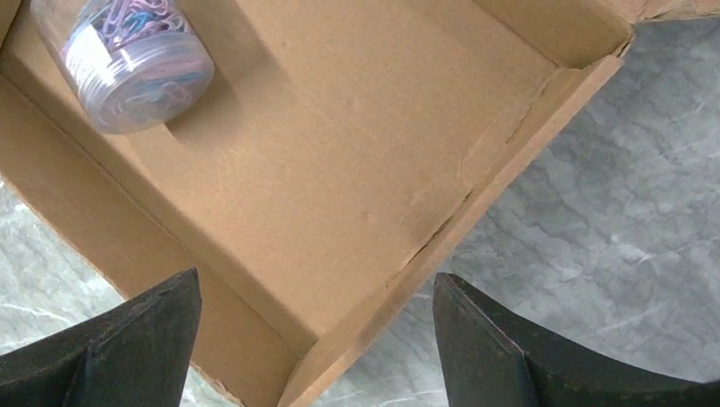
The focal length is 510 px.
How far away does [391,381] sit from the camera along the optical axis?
0.814ft

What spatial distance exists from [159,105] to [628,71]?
202mm

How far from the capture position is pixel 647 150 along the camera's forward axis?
0.214 metres

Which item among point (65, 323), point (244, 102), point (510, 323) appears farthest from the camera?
point (65, 323)

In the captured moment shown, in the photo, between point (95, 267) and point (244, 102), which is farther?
point (244, 102)

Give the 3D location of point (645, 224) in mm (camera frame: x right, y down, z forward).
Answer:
(118, 9, 217)

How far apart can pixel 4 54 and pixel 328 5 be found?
0.615ft

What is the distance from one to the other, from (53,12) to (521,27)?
19.2 centimetres

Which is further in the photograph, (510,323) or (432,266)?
(432,266)

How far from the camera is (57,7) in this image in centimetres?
20.7

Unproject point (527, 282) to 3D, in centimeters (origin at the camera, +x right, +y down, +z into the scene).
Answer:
(7.4, 3.5, 22.9)

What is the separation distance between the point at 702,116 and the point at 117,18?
23.8 centimetres

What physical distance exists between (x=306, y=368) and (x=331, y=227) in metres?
0.066

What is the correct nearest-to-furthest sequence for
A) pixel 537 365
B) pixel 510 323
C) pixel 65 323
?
1. pixel 537 365
2. pixel 510 323
3. pixel 65 323

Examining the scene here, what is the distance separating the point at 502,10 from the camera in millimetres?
210

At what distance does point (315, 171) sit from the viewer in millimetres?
243

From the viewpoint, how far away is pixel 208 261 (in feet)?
0.851

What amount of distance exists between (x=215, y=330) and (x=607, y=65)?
184 millimetres

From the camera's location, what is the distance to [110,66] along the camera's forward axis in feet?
0.657

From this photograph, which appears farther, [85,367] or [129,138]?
[129,138]

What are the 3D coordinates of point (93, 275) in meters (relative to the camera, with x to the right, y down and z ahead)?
(-0.151, 0.041, 0.280)

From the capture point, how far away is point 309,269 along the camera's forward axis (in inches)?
9.78

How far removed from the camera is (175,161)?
25.8 centimetres
